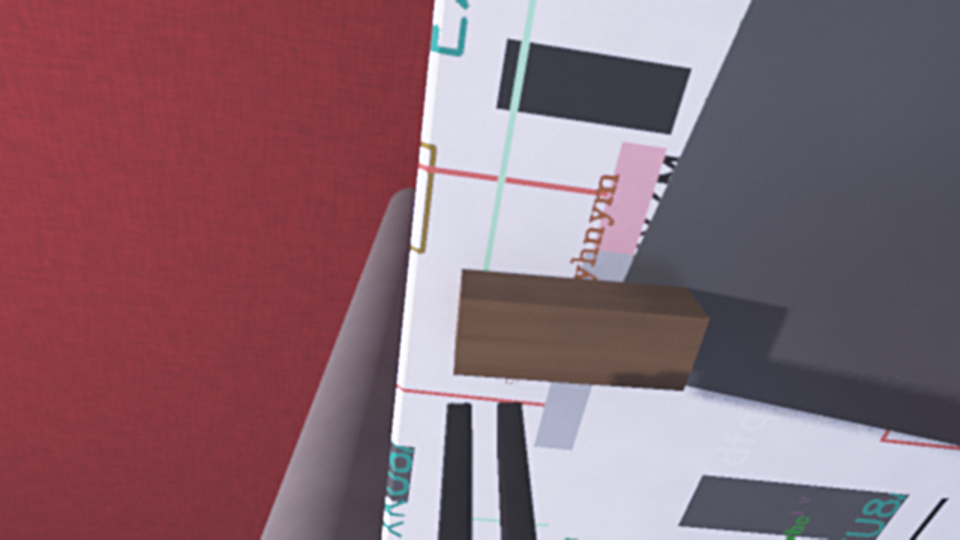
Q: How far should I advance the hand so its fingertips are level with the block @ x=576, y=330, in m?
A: Approx. 0.023 m.
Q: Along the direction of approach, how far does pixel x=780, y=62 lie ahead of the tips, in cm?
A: Approx. 4.0 cm.
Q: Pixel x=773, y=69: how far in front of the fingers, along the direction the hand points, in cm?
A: Approx. 4.0 cm.
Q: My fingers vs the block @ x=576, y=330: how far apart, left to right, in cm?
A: 2.4 cm right.
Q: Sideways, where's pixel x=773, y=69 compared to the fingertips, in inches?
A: 2.7 in right.
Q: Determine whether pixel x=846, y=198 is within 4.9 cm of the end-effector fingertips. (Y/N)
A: N.
